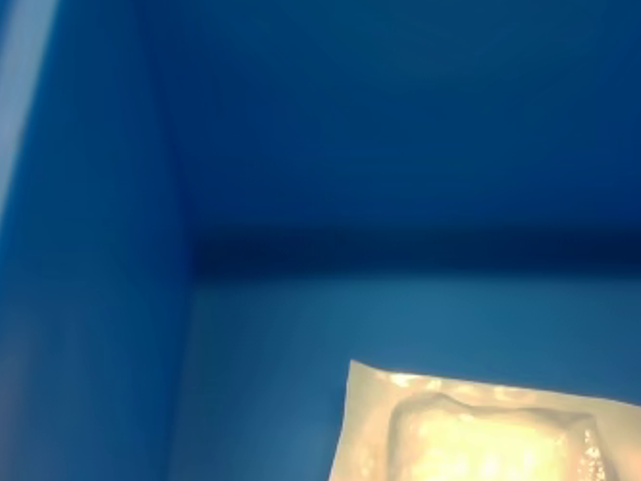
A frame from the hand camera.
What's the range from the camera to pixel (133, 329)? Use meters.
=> 0.234 m
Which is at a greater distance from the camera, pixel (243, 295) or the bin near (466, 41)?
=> pixel (243, 295)
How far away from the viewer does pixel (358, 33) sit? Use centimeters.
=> 24.2 cm
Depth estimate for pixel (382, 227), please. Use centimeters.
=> 29.1 cm
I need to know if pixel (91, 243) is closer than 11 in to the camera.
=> yes
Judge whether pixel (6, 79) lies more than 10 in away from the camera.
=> no
